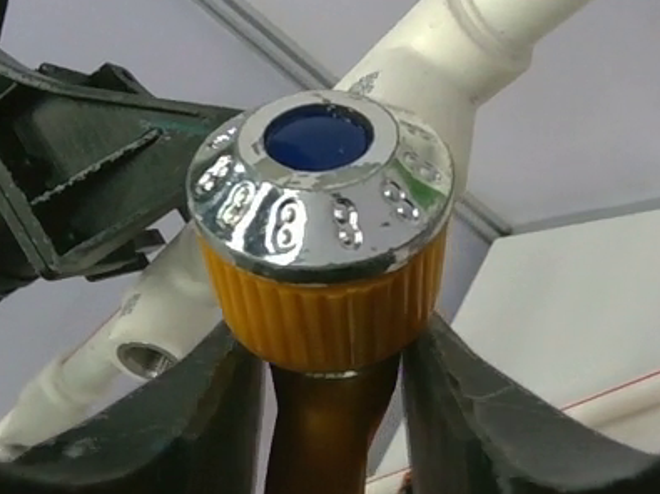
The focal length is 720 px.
1. distance camera point (507, 166)
Answer in inches.
Depth: 34.0 inches.
2. distance camera point (50, 331)
Answer in inches.
Depth: 29.0 inches.
3. distance camera point (171, 206)
Answer in inches.
Depth: 9.7 inches.
